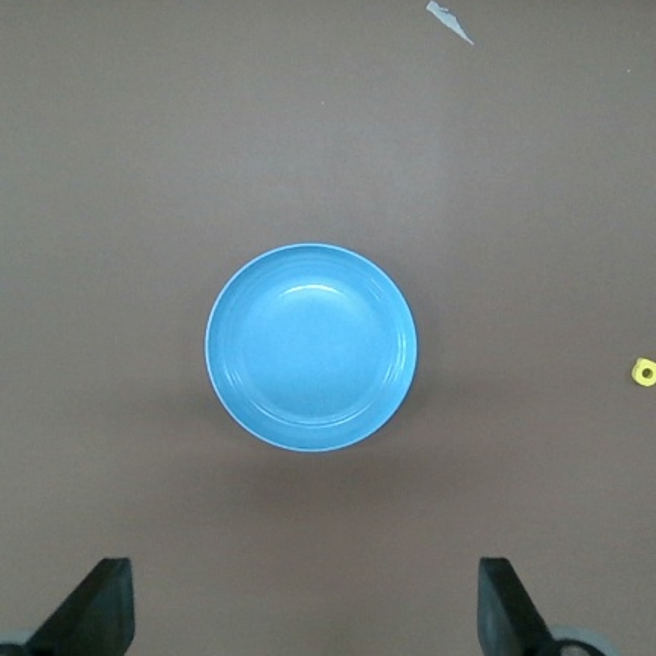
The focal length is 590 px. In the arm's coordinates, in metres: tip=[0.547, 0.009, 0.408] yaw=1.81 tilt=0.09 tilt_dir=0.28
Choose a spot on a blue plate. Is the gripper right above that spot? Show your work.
Blue plate: pixel (311, 338)
Going straight down, the gripper lands at: (332, 340)
Gap right in the picture ≈ -0.020 m
Gap up in the picture ≈ 0.002 m
Picture right, in the arm's axes = (cos(yaw), sin(yaw)) = (cos(1.81), sin(1.81)) = (-0.237, 0.972)
Picture up, in the arm's axes = (-sin(yaw), cos(yaw)) = (-0.972, -0.237)
Move = gap right * picture right + gap up * picture up = -0.020 * (-0.237, 0.972) + 0.002 * (-0.972, -0.237) = (0.003, -0.020) m
Goal = tip + move = (0.547, 0.009) + (0.003, -0.020) = (0.550, -0.011) m
Distance to move = sqrt(0.003^2 + (-0.020)^2) = 0.02022 m
Lined up (within 0.02 m)? 0.02022 >= 0.02, so no
